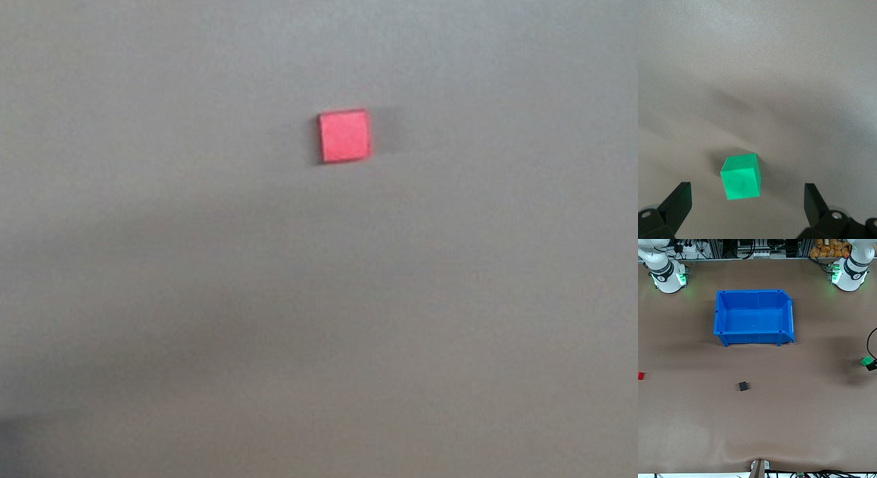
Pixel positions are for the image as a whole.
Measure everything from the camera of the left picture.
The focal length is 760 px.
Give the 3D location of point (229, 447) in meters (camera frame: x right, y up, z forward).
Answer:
(-0.078, -0.181, 0.644)

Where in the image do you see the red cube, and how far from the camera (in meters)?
(342, 137), 0.566 meters

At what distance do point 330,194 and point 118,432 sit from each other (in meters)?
0.276

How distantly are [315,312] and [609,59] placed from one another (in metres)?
0.298

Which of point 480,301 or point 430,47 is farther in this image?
point 480,301

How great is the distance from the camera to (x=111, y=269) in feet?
2.003

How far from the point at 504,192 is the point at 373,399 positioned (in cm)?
20.1

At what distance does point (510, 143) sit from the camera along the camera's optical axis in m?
0.592

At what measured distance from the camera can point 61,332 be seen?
2.037 feet

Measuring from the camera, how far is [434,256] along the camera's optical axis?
0.610 metres

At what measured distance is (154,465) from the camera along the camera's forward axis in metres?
0.647

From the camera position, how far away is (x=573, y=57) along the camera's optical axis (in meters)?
0.579

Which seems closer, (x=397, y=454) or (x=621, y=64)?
(x=621, y=64)

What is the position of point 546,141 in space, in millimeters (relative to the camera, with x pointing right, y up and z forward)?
(175, 75, 592)

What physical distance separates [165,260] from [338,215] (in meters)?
0.145

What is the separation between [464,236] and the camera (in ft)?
1.992

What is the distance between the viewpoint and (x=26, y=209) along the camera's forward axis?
23.60 inches
